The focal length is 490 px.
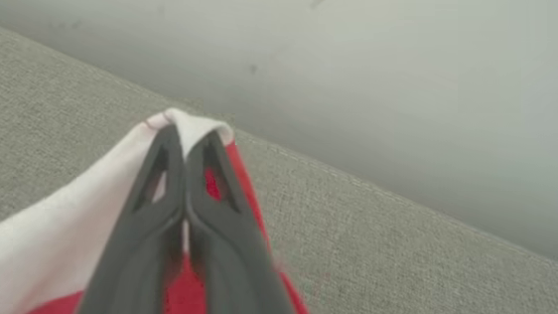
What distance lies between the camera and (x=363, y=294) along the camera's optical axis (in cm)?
22.0

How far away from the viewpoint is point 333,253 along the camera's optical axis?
0.23 meters

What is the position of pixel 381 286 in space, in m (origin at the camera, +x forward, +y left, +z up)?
(0.224, -0.043, -0.056)

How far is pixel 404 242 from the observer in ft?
0.79

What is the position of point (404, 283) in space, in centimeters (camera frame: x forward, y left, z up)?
(22.8, -5.4, -5.5)

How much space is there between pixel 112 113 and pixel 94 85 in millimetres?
23

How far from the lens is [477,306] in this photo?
231mm

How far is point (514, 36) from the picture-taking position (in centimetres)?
32.8

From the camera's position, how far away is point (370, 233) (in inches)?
9.41

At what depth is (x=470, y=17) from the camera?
32.6 cm

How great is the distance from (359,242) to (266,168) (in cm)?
5.6

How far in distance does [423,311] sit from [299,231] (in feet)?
0.20

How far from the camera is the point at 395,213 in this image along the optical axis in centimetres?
25.1

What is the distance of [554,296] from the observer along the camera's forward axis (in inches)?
9.63

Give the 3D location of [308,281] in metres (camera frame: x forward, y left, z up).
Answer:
(0.216, -0.012, -0.053)
